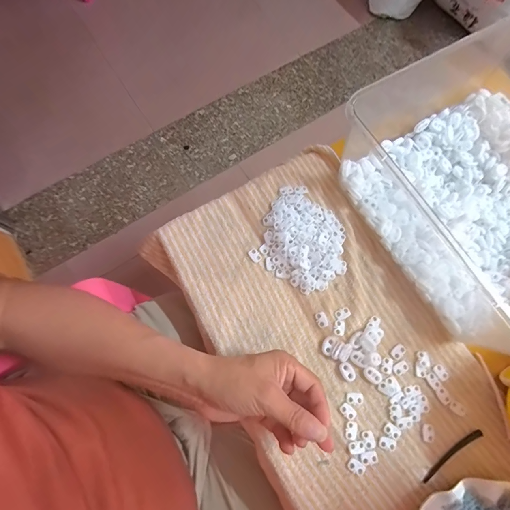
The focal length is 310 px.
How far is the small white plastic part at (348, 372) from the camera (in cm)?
36.6
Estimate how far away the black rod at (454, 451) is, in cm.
34.7
